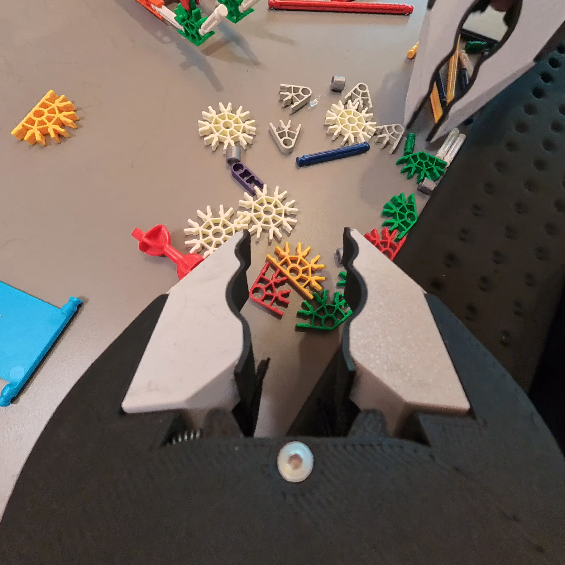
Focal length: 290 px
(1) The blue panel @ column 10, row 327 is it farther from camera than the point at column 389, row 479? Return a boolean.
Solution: true
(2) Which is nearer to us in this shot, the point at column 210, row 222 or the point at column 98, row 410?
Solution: the point at column 98, row 410
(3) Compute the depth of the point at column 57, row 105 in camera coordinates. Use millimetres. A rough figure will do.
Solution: approximately 180 mm
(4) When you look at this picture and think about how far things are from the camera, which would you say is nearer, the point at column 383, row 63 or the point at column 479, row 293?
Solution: the point at column 479, row 293
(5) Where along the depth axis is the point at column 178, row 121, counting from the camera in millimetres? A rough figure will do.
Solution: approximately 192 mm
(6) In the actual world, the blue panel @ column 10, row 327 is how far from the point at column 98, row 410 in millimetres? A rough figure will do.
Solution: approximately 134 mm
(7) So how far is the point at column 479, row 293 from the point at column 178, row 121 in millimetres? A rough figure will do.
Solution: approximately 222 mm
